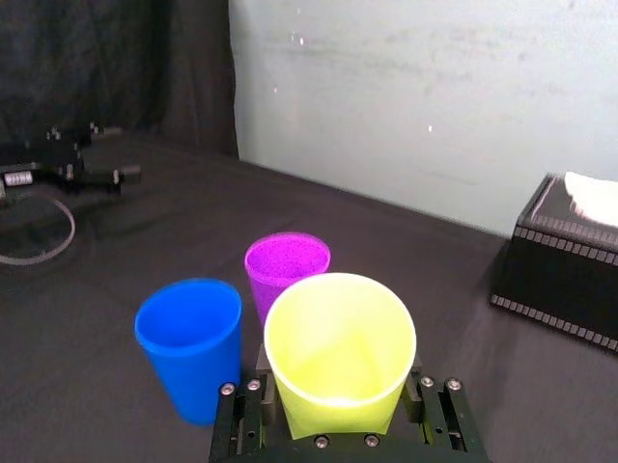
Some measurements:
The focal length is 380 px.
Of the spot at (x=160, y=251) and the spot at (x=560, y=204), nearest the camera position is the spot at (x=560, y=204).
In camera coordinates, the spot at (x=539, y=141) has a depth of 62.6 cm.
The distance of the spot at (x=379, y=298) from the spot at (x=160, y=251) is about 33.9 cm.
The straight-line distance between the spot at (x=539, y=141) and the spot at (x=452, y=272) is 37.3 cm.
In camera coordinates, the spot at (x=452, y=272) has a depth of 40.5 cm.
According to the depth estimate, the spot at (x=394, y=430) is 25.2 cm from the camera.
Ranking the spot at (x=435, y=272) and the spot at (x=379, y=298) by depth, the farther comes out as the spot at (x=435, y=272).
